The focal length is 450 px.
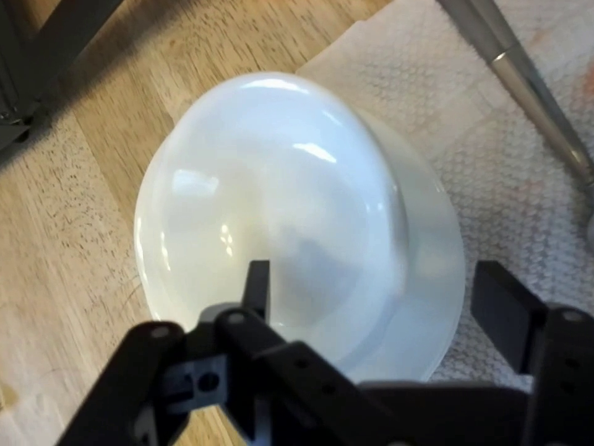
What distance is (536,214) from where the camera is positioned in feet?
0.664

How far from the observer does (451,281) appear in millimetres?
210

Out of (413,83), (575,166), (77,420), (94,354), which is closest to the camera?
(77,420)

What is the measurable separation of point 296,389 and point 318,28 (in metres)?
0.203

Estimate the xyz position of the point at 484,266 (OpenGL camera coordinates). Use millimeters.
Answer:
(64, -15, -157)

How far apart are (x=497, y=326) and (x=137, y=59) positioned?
25.3cm

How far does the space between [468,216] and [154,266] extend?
0.153 m

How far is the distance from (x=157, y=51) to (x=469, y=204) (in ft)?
0.663

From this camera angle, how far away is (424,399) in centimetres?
9.2

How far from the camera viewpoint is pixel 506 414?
0.088 m

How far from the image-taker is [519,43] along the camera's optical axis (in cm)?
20.0

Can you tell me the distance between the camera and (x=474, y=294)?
0.540 feet

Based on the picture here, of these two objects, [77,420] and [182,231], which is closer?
[77,420]

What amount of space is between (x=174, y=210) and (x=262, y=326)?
0.118m

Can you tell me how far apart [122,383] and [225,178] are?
12.9cm

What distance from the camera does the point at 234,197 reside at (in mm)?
212

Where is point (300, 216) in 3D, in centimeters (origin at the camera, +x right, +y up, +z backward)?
(0.1, 0.3, -19.9)

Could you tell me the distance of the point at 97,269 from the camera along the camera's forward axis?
1.008 ft

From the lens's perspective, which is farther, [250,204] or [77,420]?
[250,204]

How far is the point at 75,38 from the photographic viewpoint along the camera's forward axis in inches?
9.54

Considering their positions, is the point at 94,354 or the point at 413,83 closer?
the point at 413,83

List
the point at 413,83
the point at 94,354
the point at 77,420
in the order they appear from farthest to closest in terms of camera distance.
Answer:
the point at 94,354 > the point at 413,83 > the point at 77,420

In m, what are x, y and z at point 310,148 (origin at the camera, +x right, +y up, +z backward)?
(0.006, 0.031, -0.188)
